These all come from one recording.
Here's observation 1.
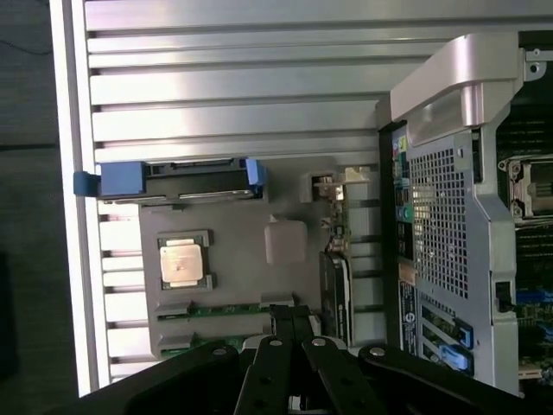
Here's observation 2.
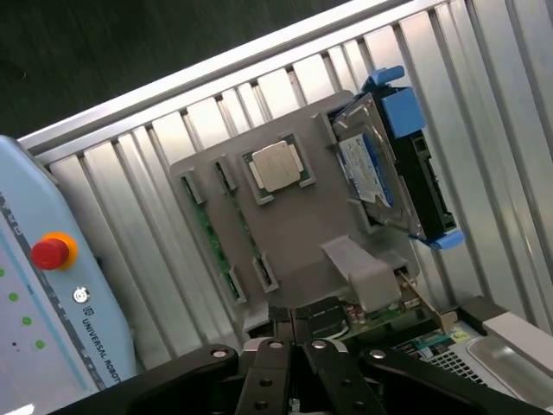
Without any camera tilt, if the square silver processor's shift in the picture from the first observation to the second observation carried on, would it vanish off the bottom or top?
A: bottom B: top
B
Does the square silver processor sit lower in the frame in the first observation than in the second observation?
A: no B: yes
B
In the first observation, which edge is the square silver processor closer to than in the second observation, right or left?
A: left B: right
A
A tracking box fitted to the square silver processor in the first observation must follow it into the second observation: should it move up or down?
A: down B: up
B
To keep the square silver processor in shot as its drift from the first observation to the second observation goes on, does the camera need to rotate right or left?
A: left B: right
B
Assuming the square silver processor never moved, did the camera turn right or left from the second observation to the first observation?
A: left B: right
B
